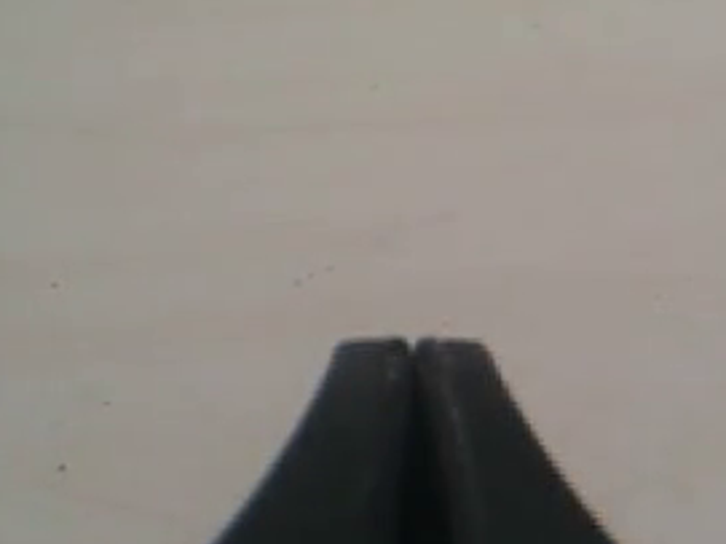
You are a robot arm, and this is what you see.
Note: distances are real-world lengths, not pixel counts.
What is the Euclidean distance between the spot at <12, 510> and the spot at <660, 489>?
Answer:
6.2 inches
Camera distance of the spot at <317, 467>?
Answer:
3.7 inches
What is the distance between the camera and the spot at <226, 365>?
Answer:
14.3 inches
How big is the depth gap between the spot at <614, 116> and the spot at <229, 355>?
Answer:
2.7 inches
